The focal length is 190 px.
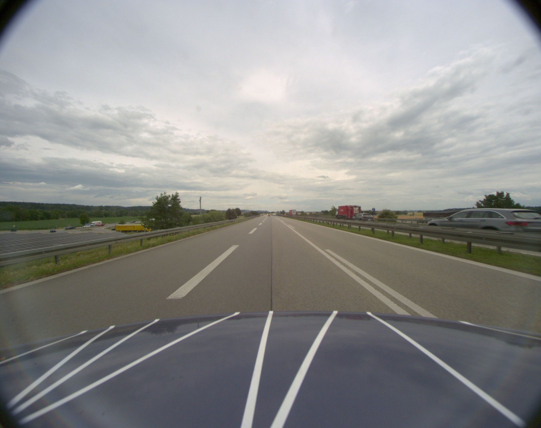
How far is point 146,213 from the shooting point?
23.7 m

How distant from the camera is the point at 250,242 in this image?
11101 millimetres

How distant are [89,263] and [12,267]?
6.20 feet

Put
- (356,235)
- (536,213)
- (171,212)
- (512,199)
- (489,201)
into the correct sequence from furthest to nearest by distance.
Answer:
(489,201), (512,199), (171,212), (356,235), (536,213)

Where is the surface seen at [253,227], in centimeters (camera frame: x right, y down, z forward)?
(-216, 141, 2267)

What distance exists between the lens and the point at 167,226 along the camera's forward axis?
24.2m

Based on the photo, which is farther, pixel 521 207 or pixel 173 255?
pixel 521 207

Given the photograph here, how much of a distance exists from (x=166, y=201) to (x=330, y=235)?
22035 millimetres

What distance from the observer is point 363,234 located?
42.8 feet

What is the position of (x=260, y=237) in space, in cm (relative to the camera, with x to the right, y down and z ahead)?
(-76, 151, 1356)

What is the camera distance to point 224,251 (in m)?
8.70

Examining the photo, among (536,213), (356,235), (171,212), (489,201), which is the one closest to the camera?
(536,213)

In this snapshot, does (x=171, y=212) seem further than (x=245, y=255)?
Yes

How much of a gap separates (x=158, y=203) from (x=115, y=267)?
793 inches

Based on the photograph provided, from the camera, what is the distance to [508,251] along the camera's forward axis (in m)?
4.92

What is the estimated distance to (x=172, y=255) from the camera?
27.3 feet

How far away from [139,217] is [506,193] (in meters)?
70.4

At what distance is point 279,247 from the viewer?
940cm

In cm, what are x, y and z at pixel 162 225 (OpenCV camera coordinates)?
(-1367, 120, 2383)

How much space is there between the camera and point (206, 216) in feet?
133

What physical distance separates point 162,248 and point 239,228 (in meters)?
12.2

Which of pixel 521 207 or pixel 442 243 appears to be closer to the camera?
pixel 442 243

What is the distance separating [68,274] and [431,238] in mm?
12455
